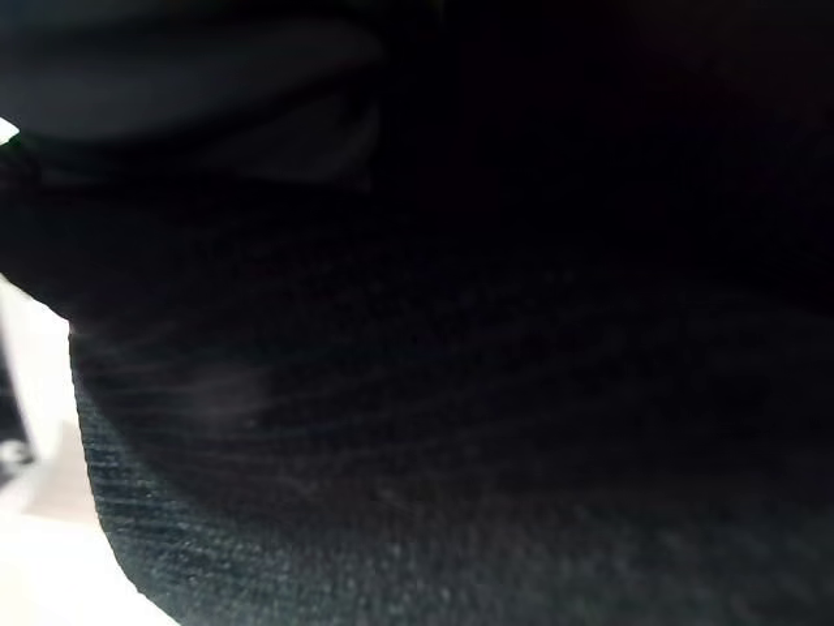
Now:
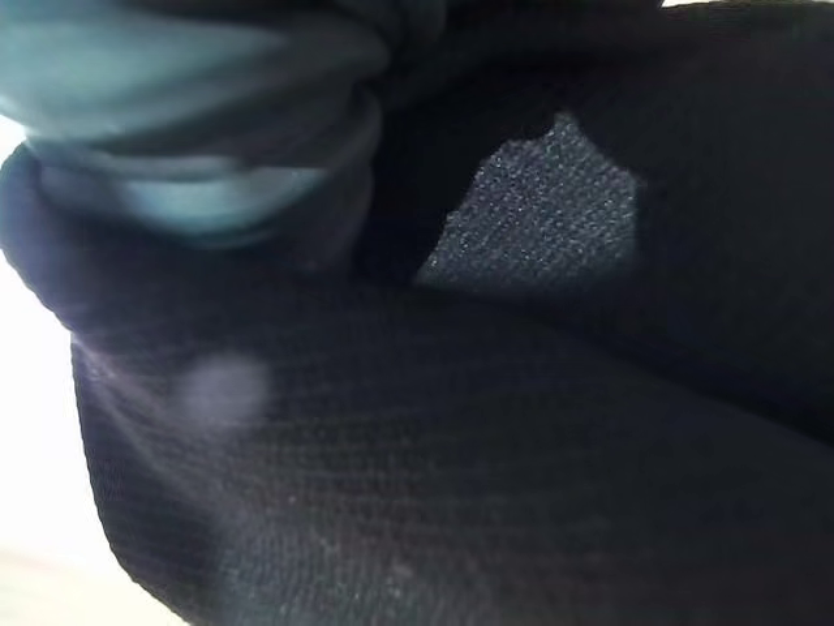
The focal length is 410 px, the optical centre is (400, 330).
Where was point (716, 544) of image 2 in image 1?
on the gripper
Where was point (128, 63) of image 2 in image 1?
out of view
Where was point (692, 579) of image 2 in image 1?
on the gripper
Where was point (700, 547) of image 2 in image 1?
on the gripper
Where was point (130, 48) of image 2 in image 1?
out of view
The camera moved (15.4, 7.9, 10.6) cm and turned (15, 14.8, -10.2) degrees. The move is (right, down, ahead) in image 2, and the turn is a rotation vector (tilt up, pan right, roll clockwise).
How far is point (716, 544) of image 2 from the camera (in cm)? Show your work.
Match in image 1: it moves with the camera, so can't triangulate
Estimated depth ≈ 4.0 cm
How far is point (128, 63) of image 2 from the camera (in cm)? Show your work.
Match in image 1: out of view, so can't triangulate
Estimated depth ≈ 4.0 cm
